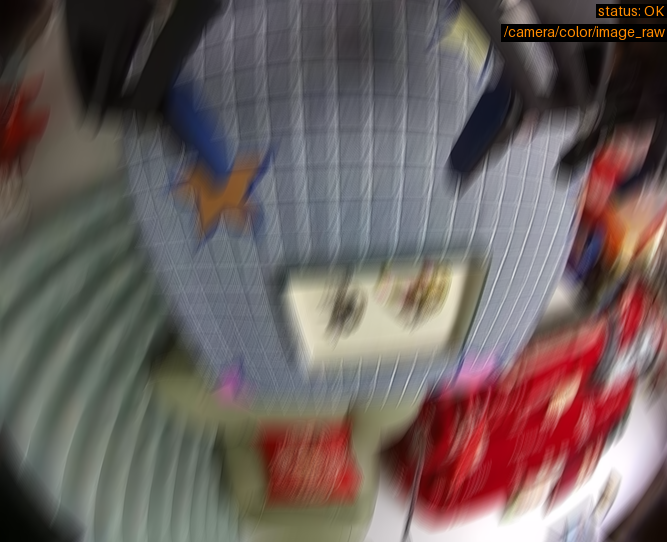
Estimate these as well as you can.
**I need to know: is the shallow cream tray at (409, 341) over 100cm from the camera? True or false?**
False.

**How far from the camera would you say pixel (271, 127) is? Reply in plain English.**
Estimated at 25.6cm.

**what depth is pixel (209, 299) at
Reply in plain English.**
37.8cm.

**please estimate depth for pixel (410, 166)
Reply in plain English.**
It's 28.6cm away.

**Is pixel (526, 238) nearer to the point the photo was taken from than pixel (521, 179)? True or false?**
False.

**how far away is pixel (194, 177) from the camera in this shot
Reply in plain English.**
Looks like 27.8cm.

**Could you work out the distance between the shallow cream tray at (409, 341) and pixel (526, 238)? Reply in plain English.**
Approximately 27.7cm.

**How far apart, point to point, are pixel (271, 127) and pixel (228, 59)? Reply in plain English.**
Around 10.6cm, point to point.

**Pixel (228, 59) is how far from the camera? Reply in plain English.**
20.8cm from the camera.

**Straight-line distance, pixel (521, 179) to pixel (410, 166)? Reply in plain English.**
I get 18.2cm.

